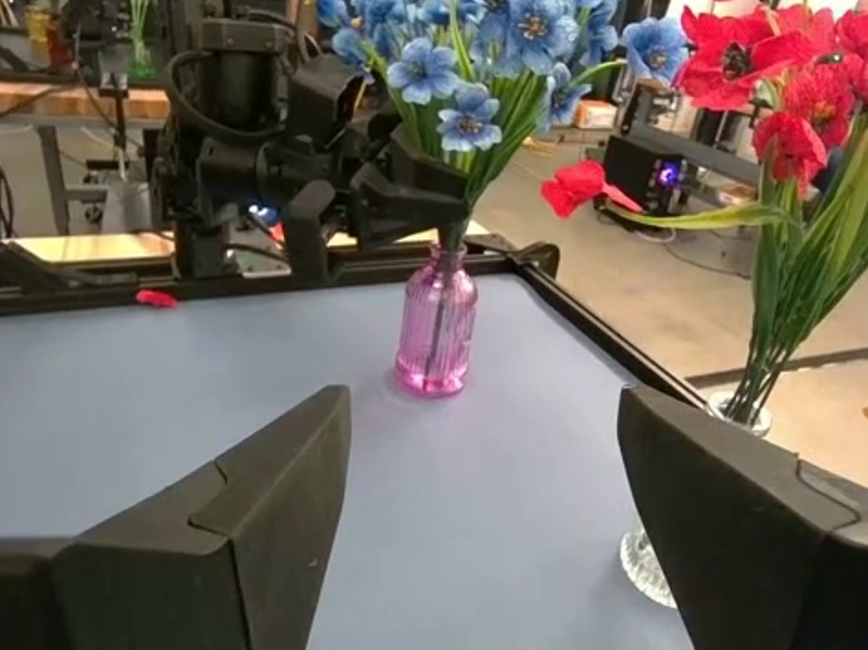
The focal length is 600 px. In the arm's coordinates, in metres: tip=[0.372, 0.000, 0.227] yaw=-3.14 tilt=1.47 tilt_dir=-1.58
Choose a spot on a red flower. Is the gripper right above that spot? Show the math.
Red flower: at (786, 140)
Going straight down, the gripper lands: below the image
Gap right in the image ≈ 0.096 m
Gap up in the image ≈ 0.108 m
Image right, in the arm's axes = (cos(yaw), sin(yaw)) = (cos(-3.14), sin(-3.14)) = (-1.000, -0.002)
Image up, in the arm's axes = (-sin(yaw), cos(yaw)) = (0.002, -1.000)
Move = gap right × image right + gap up × image up = 0.096 × (-1.000, -0.002) + 0.108 × (0.002, -1.000) = (-0.096, -0.108) m
Goal = tip + move = (0.372, 0.000) + (-0.096, -0.108) = (0.276, -0.108) m
Length of the move = √((-0.096)² + (-0.108)²) = 0.144 m
Lined up (within 0.02 m)? 0.144 ≥ 0.02, so no
